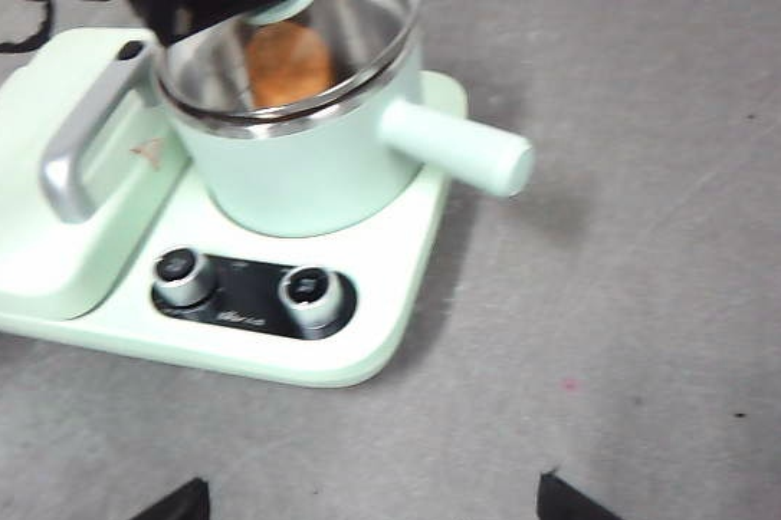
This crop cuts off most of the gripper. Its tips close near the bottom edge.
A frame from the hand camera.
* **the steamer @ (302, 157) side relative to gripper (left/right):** left
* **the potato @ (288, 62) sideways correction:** 5 cm left
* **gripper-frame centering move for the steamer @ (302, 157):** 4 cm left; 4 cm up
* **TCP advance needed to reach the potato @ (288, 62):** 30 cm
